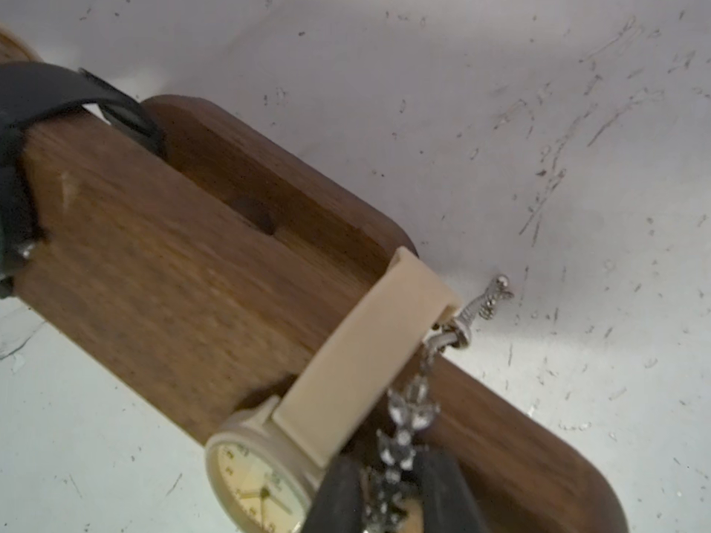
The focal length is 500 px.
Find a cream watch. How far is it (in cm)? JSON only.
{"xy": [273, 447], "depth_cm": 9.6}
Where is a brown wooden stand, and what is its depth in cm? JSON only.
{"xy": [203, 261], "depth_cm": 10.7}
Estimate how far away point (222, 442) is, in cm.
10.3
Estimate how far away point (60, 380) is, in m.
0.23
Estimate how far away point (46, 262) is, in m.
0.12
